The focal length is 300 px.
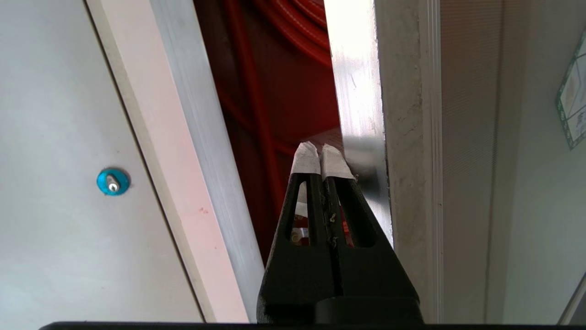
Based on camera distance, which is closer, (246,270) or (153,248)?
(246,270)

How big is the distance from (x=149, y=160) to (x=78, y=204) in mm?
146

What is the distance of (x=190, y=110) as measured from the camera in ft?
0.958

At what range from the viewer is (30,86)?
17.50 inches

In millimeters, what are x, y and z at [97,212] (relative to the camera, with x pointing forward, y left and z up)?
(512, 347, -83)

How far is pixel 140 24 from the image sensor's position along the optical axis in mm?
427

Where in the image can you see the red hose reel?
(294, 41)

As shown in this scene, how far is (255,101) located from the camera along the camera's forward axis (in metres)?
0.408

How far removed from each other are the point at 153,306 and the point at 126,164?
28.9 centimetres

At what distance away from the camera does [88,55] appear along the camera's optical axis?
452 millimetres

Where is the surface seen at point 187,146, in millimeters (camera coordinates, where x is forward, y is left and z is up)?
(483, 175, 32)

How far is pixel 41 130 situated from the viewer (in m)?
0.462

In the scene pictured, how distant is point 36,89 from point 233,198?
1.262ft

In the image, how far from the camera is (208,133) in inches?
11.84

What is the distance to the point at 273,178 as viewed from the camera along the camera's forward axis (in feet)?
1.433

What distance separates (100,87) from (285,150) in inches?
12.40
